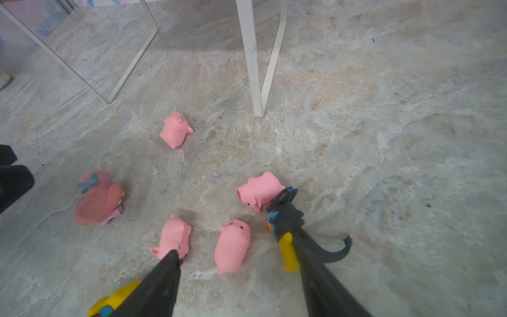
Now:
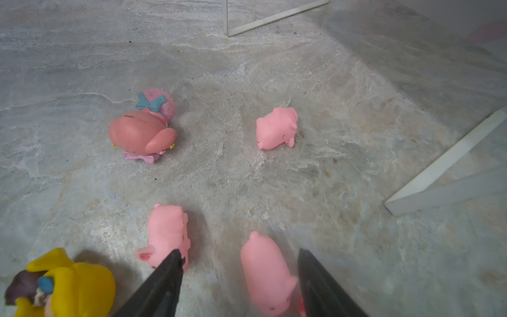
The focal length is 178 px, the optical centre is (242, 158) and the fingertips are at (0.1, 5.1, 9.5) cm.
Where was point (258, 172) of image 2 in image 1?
[184, 161]
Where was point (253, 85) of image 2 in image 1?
[148, 118]
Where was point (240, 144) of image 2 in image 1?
[164, 156]
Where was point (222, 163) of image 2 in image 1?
[162, 175]
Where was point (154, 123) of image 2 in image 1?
[101, 190]
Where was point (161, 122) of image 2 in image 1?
[106, 187]
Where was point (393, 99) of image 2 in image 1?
[230, 58]
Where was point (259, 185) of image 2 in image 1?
[190, 166]
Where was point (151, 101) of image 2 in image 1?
[89, 181]
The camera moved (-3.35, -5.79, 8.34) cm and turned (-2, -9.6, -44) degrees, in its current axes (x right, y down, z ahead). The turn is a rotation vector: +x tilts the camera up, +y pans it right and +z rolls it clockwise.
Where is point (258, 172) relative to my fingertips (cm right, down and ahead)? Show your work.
Match in image 1: (184, 161)
Lens distortion: small
Corrected for the turn = (184, 161) rotated by (2, 9.6, 44) degrees = (228, 126)
Shift in y = 126 - 172 = -46 px
Pixels from centre = 126 - 158 = -32 px
Depth = (focal length · move down - pixels from centre · move ahead) / shift = (178 · (-5.79) - (-32) · 8.34) / (-46) = (-1030.62 - (-266.88)) / (-46) = -763.74 / (-46) = 16.6 cm
Right of the camera = (x - centre x) · depth / focal length = (258 - 242) · 16.6 / 178 = 1.5 cm
Down from the camera = (y - centre y) · depth / focal length = (172 - 158) · 16.6 / 178 = 1.3 cm
Offset = (right, down, depth) - fingertips = (1.5, 1.3, 16.6) - (0.1, 5.1, 9.5) = (1.4, -3.8, 7.1) cm
Between the fingers? no
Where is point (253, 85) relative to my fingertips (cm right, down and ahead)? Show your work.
Match in image 1: (148, 118)
Lens distortion: small, but non-square pixels can throw off triangulation
Depth ≈ 22.1 cm
Right of the camera ≈ 1.4 cm
Down from the camera ≈ -8.5 cm
Offset = (right, down, depth) - fingertips = (1.4, -8.5, 22.1) - (0.1, 5.1, 9.5) = (1.3, -13.6, 12.6) cm
Between the fingers? no
